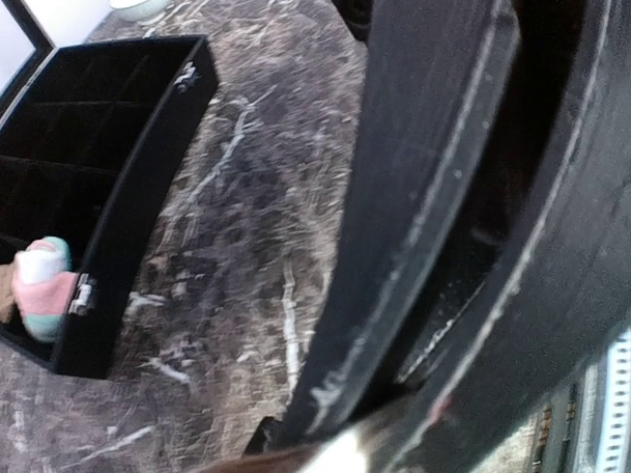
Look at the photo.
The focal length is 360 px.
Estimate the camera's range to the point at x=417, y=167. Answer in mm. Roughly 37 millimeters from the viewpoint.
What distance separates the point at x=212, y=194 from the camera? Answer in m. Around 0.333 meters.
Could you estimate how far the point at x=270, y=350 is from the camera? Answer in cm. Estimated at 27.4 centimeters.
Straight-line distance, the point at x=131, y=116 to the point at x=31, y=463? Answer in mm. 378 millimeters or so.
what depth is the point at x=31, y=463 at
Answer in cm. I'd estimate 22.0 centimeters.
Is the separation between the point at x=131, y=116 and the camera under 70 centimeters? yes
